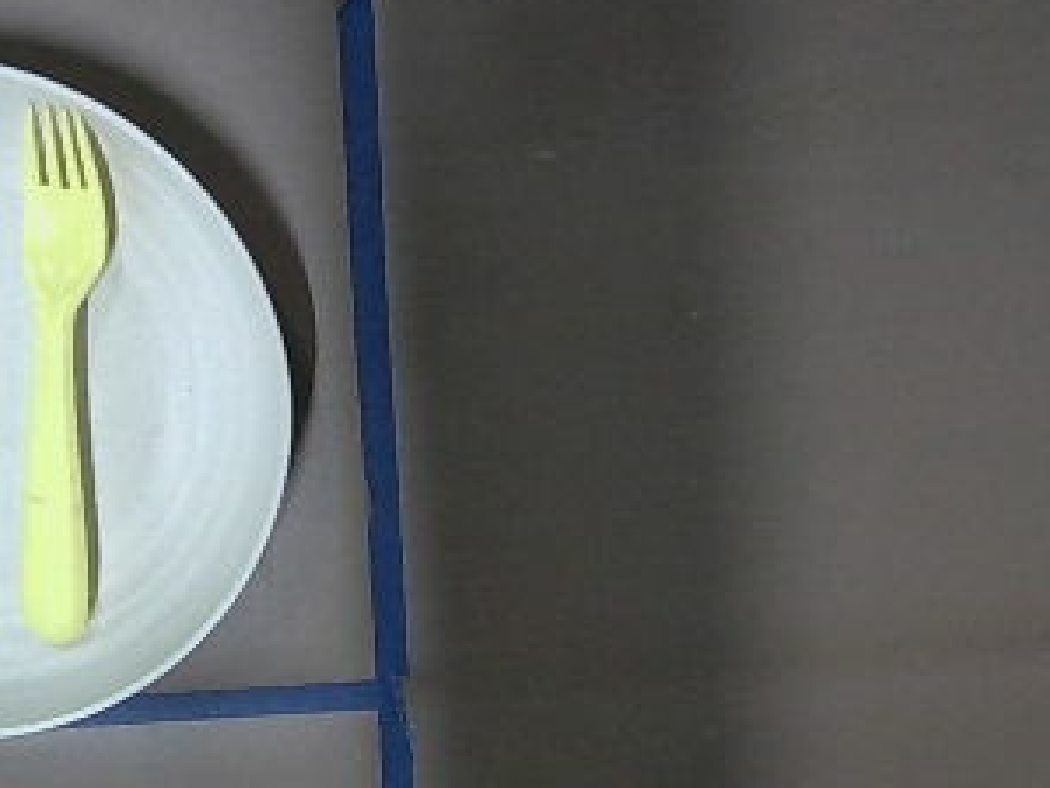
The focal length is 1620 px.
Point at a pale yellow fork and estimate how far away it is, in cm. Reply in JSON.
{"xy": [61, 418], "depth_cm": 47.2}
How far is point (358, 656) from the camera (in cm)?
50.2
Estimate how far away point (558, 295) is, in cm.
47.1
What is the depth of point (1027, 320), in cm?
47.1
